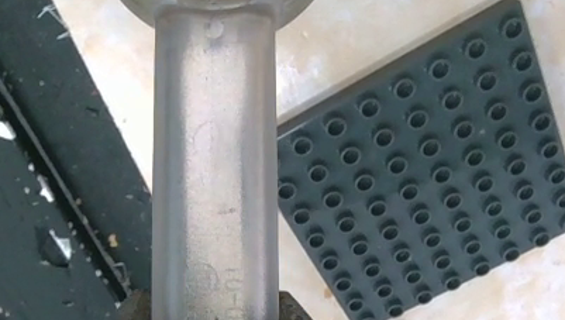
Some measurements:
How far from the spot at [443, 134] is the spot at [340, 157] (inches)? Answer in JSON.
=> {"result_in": 1.9}
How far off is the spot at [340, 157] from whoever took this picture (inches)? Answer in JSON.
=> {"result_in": 10.7}
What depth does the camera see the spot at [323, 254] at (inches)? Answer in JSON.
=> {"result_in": 11.7}
